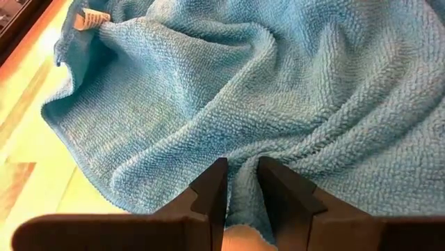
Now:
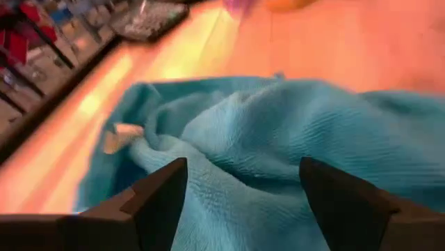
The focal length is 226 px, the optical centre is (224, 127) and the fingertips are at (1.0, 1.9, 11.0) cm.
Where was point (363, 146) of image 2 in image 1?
out of view
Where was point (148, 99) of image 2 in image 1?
out of view
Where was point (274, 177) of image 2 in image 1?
[215, 34]
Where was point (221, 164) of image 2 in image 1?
[174, 28]
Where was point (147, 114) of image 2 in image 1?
[112, 6]
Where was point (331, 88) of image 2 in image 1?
out of view
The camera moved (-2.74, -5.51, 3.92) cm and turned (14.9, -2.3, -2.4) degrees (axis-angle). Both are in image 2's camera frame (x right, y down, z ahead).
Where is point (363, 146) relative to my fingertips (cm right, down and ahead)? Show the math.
Match in image 1: out of view, so can't triangulate
Depth ≈ 11.5 cm
Right of the camera = (x − centre x) × depth / focal length = (363 − 224) × 11.5 / 226 = 7.1 cm
Down from the camera = (y − centre y) × depth / focal length = (146 − 127) × 11.5 / 226 = 1.0 cm
Offset = (right, down, depth) − fingertips = (7.1, 1.0, 11.5) − (1.0, 1.9, 11.0) = (6.1, -0.9, 0.5) cm
Is that point where the fingertips would close? no
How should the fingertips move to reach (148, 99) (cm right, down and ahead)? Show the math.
Match in image 1: out of view, so can't triangulate
Depth ≈ 20.7 cm
Right of the camera = (x − centre x) × depth / focal length = (148 − 224) × 20.7 / 226 = -7.0 cm
Down from the camera = (y − centre y) × depth / focal length = (99 − 127) × 20.7 / 226 = -2.6 cm
Offset = (right, down, depth) − fingertips = (-7.0, -2.6, 20.7) − (1.0, 1.9, 11.0) = (-8.0, -4.5, 9.7) cm
Is that point where the fingertips would close? no
